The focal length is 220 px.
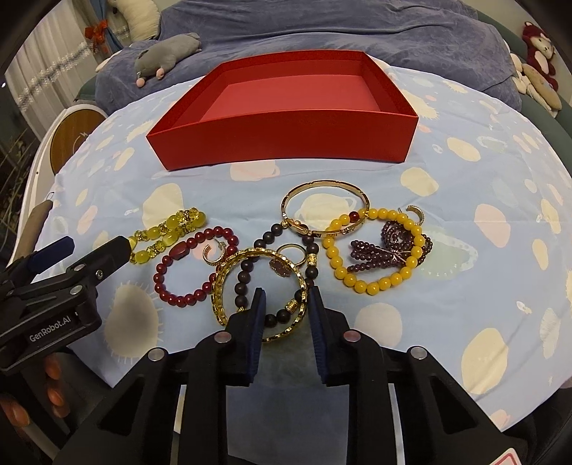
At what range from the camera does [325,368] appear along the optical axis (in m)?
0.067

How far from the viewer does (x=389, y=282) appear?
0.117 metres

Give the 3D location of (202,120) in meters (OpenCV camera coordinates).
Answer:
(-0.114, -0.163, 0.252)

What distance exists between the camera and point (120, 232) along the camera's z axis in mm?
175

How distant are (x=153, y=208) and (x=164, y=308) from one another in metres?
0.100

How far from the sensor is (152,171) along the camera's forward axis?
21.3 cm

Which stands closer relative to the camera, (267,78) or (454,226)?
(454,226)

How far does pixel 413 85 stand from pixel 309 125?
29.2cm

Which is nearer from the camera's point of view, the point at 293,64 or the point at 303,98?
the point at 303,98

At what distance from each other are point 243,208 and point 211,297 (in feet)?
0.235

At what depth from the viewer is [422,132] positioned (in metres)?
0.189

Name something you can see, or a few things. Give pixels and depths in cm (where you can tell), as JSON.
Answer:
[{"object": "thin gold bangle", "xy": [322, 190]}, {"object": "empty red box", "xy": [286, 125], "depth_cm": 15.4}, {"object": "yellow crystal bracelet", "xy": [168, 233]}, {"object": "dark red bead bracelet", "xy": [193, 268]}, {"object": "orange bead bracelet", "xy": [375, 283]}, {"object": "gold chain bangle", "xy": [229, 283]}]

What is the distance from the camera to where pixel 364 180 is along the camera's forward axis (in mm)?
164

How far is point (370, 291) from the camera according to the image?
119 millimetres

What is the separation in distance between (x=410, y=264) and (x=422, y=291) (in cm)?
2.1

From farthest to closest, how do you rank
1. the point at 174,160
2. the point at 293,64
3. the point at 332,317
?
1. the point at 293,64
2. the point at 174,160
3. the point at 332,317

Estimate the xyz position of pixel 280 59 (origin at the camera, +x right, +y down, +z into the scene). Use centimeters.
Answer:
(-1.1, -29.5, 27.3)

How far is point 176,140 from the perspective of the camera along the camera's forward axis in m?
0.169
